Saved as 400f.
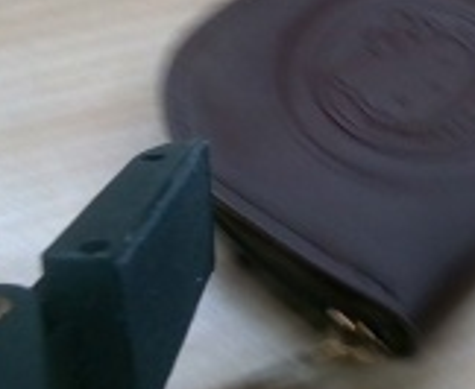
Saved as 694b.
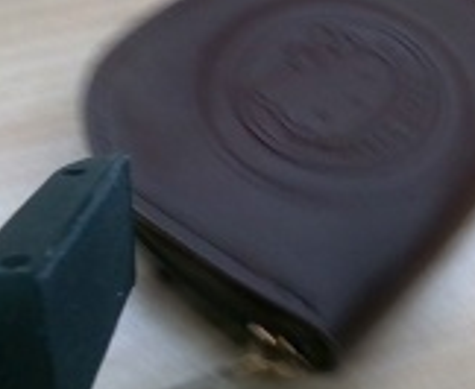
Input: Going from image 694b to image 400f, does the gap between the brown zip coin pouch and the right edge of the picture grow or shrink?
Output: shrink
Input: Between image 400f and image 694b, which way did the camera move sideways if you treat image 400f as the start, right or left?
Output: right
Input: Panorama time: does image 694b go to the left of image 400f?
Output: no
